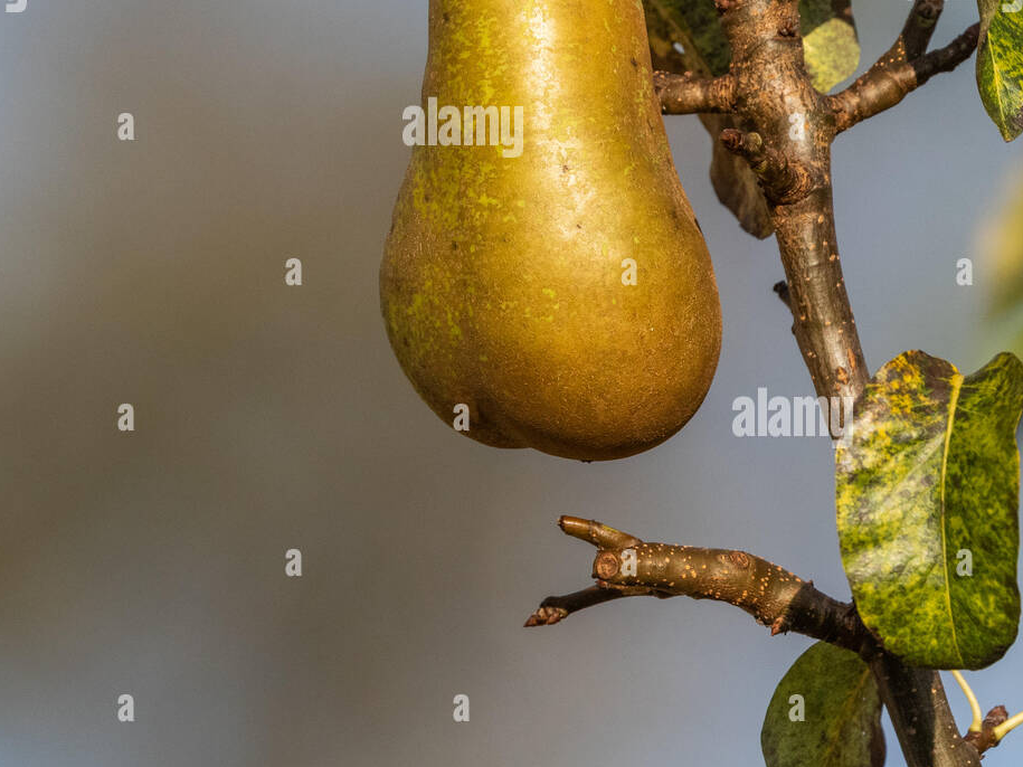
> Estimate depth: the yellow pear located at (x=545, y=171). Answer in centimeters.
35.4 centimeters
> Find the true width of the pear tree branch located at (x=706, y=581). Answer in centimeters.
0.8 centimeters
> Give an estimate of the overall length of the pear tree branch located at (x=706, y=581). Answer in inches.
2.3 inches
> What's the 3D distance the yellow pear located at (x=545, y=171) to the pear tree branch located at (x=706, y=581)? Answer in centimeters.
7.5 centimeters
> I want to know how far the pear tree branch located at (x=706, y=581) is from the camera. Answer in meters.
0.347 meters
